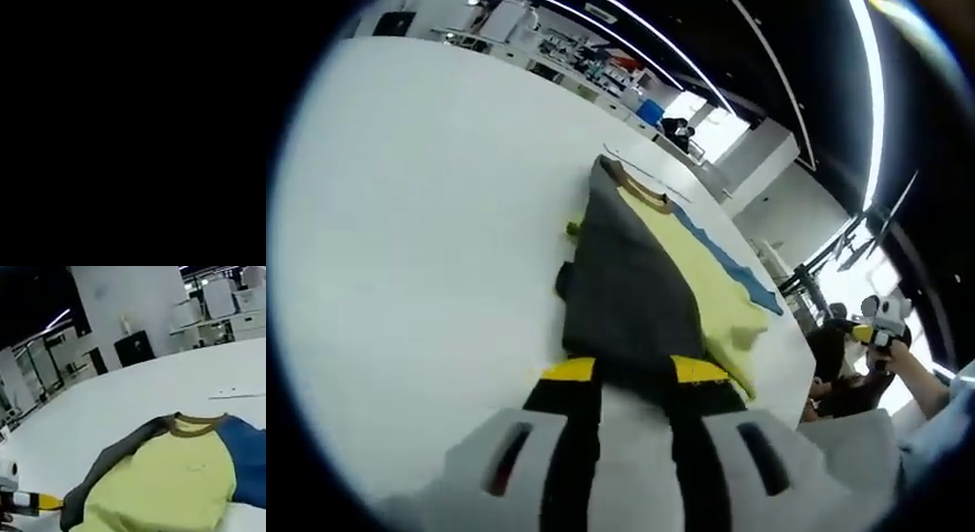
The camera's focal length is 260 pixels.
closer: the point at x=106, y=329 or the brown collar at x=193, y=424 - The brown collar at x=193, y=424
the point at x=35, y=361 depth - 6.05 m
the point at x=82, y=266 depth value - 3.19 m
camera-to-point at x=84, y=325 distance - 3.59 m
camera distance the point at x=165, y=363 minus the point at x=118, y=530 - 0.93 m
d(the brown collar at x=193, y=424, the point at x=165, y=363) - 0.76 m
